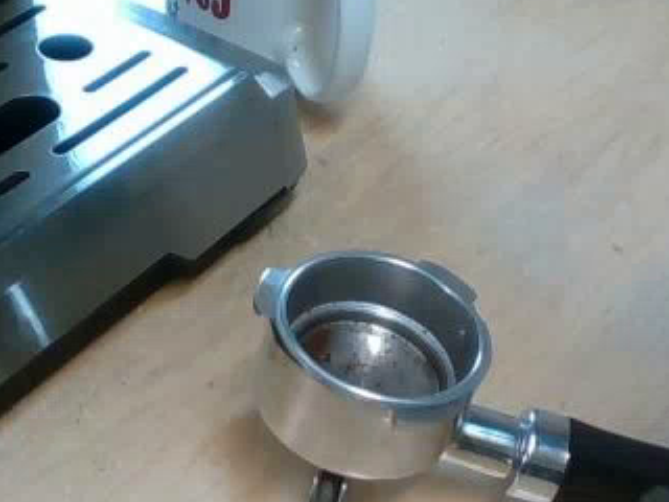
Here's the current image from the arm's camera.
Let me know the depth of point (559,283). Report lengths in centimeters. Around 45.7 centimeters.
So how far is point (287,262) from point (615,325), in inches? Around 4.6 inches.
